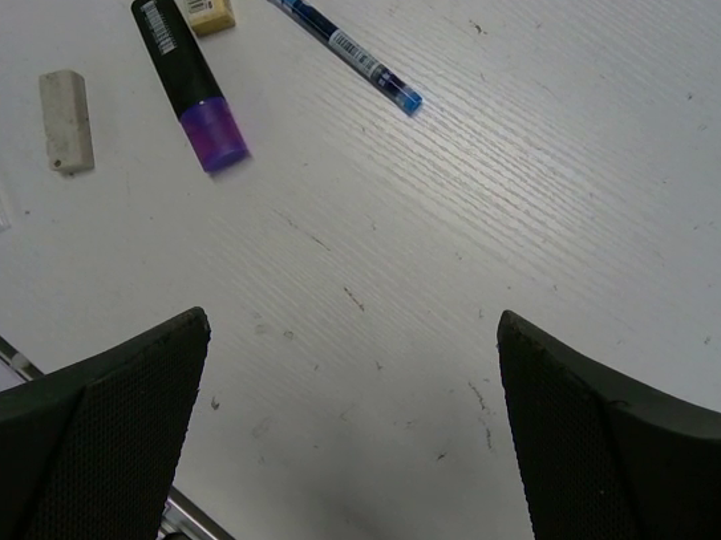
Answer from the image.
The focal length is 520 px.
Q1. Taking the spot at pixel 32,411 as the closer one, how much farther is the spot at pixel 300,57? Use inches. Roughly is fine.
A1. 8

Q2. Report the point-to-point distance between the spot at pixel 444,166 and the spot at pixel 562,309. Use inches. Roughly is fine.
A2. 4

Q3. Tell me the distance between the camera and the spot at pixel 487,149. Use inches. Roughly is fine.
A3. 10

Q4. Is the spot at pixel 562,309 located more distant from the camera compared to the spot at pixel 35,13? (yes/no)
A4. No

Q5. how far away is the spot at pixel 689,293 from the camera in this shot
Use inches. Roughly is fine.
A5. 10

Q6. What depth would a depth sensor at the camera report for the spot at pixel 444,166? Use inches. Roughly is fine.
A6. 10

Q7. How far is it from the spot at pixel 300,57 over to the spot at pixel 32,411? Use inches. Roughly is fine.
A7. 10

Q8. The spot at pixel 35,13 and the spot at pixel 487,149: distance? Use inches. Roughly is fine.
A8. 11

